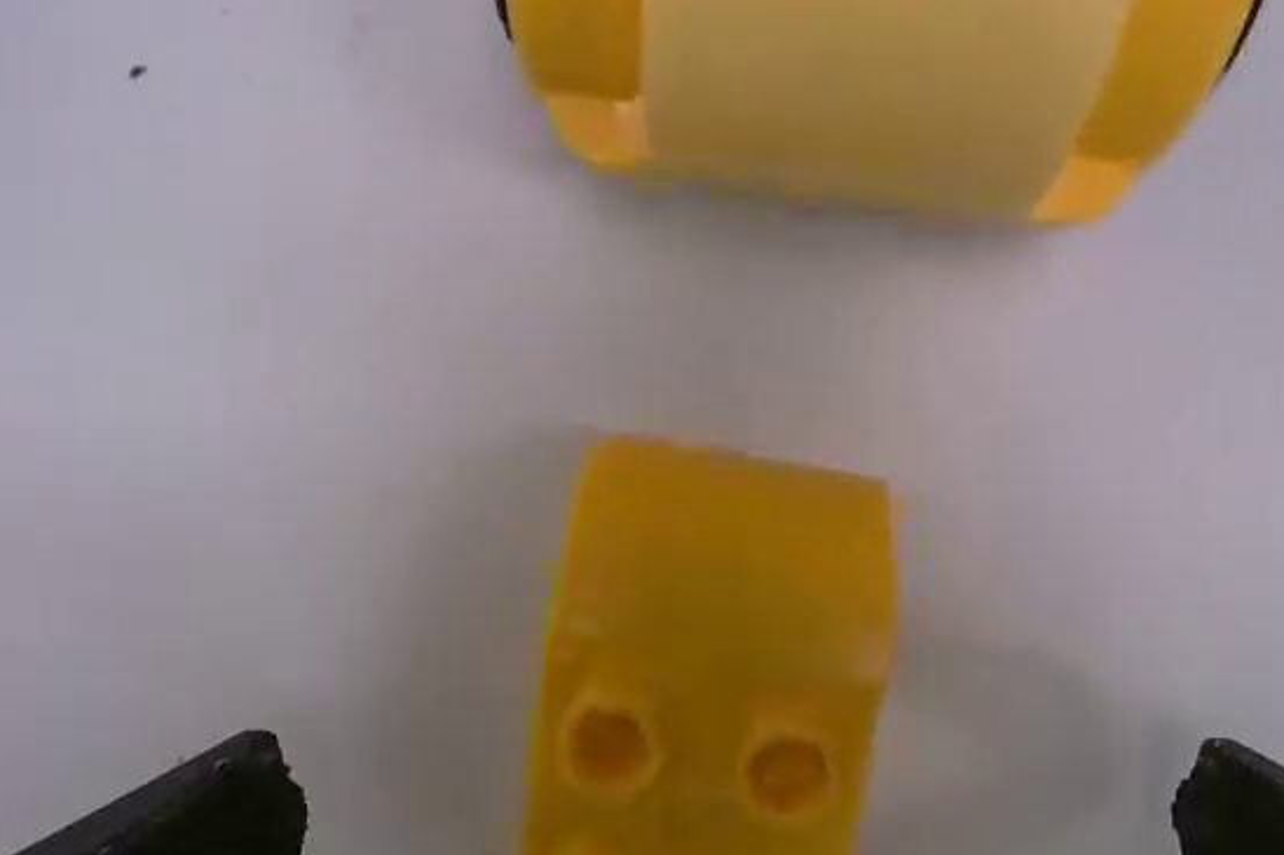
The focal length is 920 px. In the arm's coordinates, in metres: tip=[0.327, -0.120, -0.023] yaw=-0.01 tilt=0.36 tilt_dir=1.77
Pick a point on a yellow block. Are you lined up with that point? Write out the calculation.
Yellow block: at (706, 635)
Spot straight below the gripper: (734, 788)
Offset right in the image ~ -0.001 m
Offset up in the image ~ 0.020 m
Image right, in the arm's axes = (cos(yaw), sin(yaw)) = (cos(-0.01), sin(-0.01)) = (1.000, -0.010)
Image up, in the arm's axes = (-sin(yaw), cos(yaw)) = (0.010, 1.000)
Move = offset right * image right + offset up * image up = -0.001 * (1.000, -0.010) + 0.020 * (0.010, 1.000) = (-0.001, 0.020) m
Target = tip + move = (0.327, -0.120) + (-0.001, 0.020) = (0.326, -0.100) m
Distance to move = sqrt((-0.001)**2 + 0.020**2) = 0.02002 m
Lined up (within 0.02 m)? 0.02002 >= 0.02, so no
